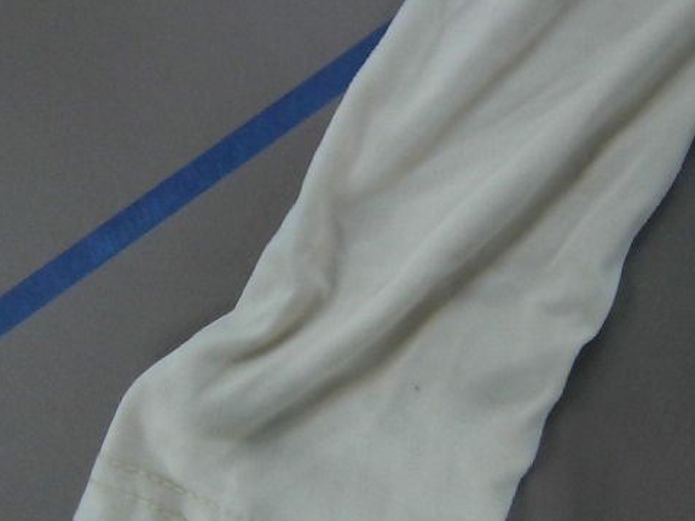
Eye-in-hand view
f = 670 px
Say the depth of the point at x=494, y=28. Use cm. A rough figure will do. I'd estimate 19 cm.
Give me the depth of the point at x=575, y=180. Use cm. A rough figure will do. Approximately 18 cm.
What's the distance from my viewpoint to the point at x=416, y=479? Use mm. 169 mm from the camera.
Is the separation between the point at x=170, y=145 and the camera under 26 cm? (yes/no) yes
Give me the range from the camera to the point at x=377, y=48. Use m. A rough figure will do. Looks like 0.19 m.
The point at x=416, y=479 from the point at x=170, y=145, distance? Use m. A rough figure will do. Approximately 0.12 m.
